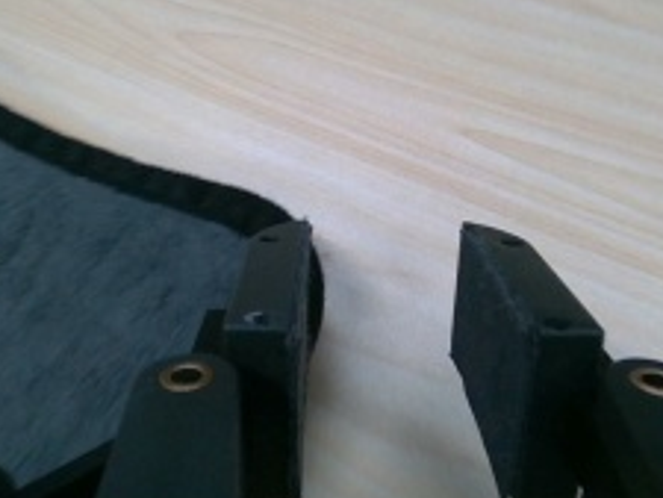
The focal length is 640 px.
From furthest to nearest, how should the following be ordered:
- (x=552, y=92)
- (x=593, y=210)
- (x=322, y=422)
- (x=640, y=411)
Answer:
(x=552, y=92) → (x=593, y=210) → (x=322, y=422) → (x=640, y=411)

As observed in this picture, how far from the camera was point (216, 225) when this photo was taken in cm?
15.5

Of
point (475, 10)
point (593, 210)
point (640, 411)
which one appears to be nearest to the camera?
point (640, 411)

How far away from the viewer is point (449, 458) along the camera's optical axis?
0.13 metres

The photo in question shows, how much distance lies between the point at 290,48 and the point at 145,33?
50mm

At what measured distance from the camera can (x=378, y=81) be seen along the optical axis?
186mm

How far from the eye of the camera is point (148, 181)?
16.4 cm

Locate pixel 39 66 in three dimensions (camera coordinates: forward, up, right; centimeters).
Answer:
(20.3, 5.9, -9.5)

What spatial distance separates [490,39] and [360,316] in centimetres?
10.0

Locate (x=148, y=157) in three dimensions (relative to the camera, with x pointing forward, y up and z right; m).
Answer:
(0.177, 0.026, -0.051)

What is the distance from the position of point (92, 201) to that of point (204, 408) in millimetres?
112

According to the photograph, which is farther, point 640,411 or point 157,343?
point 157,343

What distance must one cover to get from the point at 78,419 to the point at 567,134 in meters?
0.14

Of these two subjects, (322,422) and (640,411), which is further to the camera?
(322,422)

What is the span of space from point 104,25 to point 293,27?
0.07 meters

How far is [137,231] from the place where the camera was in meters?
0.16

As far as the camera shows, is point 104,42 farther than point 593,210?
Yes

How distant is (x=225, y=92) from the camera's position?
18.9cm

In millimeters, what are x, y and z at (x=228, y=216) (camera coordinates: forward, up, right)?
(156, 8, -25)

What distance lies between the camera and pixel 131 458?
5.9 cm

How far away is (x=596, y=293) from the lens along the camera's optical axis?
0.14 metres

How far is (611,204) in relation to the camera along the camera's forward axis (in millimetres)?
156

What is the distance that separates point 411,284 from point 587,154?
0.06 meters
